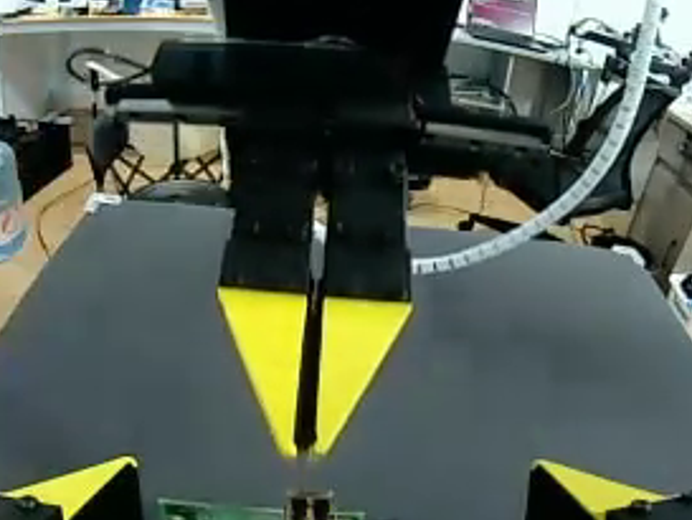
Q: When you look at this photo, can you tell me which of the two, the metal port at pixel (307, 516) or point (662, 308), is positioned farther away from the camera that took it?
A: point (662, 308)
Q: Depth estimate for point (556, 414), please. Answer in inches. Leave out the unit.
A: 15.6
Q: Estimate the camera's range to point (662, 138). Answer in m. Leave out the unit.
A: 1.785
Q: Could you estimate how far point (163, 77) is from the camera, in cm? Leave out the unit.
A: 14.6
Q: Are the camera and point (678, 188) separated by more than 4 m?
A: no
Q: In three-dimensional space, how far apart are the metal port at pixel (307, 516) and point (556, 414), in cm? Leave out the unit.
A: 30.8
